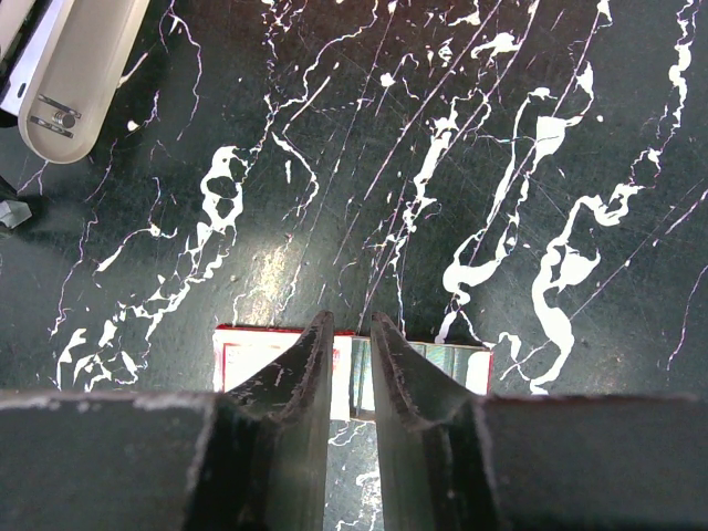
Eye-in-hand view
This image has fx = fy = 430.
The spot at pixel (215, 219) lies at a distance from the small flat red-edged box at (266, 352) of about 2.9 inches.
The camera sees the small flat red-edged box at (266, 352) at a depth of 8.2 inches.
Relative to the camera, the spot at pixel (215, 219) sits at a depth of 8.7 inches.
The straight-line distance between the spot at pixel (281, 99) and the spot at pixel (341, 487) is 7.6 inches.
Judging by eye, the spot at pixel (191, 326) is 8.7 inches from the camera.
Of the spot at pixel (7, 254) and the spot at pixel (542, 360), nearest the camera position is the spot at pixel (542, 360).
